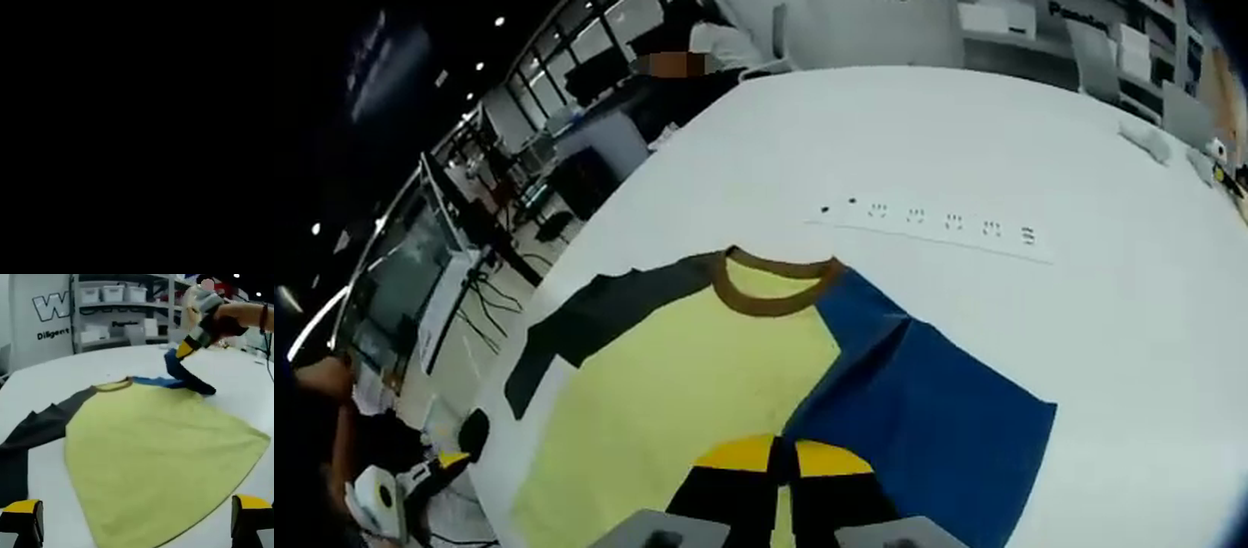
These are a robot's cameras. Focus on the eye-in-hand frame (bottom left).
### If you stretched a string from the yellow long-sleeved shirt at <156, 451> straight to the white table at <41, 472>, how long would it be? Give it in m.
0.188

### In terms of depth, which comes first from the camera: the blue sleeve at <183, 372> or the white table at <41, 472>?
white table

### Depth reading at the yellow long-sleeved shirt at <156, 451>? Give it in m.
0.254

### What is the distance between the point at <6, 362> and the blue sleeve at <183, 372>, measured point to point? Give it in m.
2.175

### depth of the point at <159, 393>
Give it in m.
0.436

### Camera distance of the point at <167, 297>? Give it in m.
2.321

